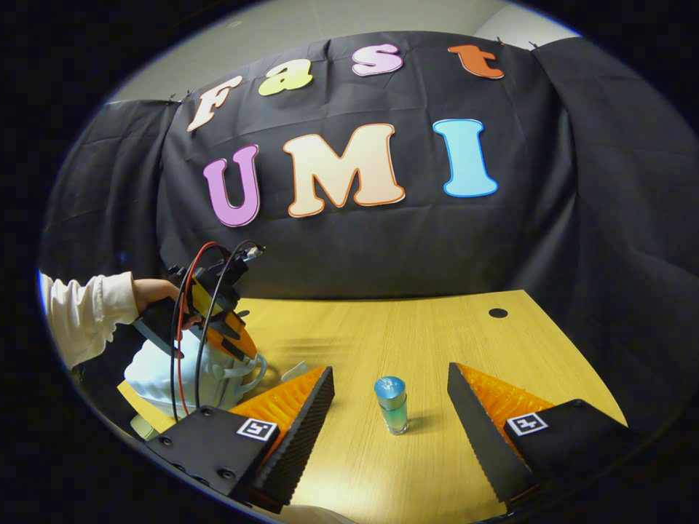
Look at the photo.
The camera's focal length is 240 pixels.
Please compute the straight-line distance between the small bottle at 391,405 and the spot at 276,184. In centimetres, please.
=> 74.3 cm.
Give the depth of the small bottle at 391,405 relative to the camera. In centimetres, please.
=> 22.2 cm.
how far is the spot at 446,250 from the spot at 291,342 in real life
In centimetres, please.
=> 53.8 cm.
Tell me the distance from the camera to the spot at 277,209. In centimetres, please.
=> 73.0 cm.
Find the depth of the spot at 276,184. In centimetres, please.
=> 71.0 cm.
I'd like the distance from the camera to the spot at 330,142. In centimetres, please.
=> 65.1 cm.
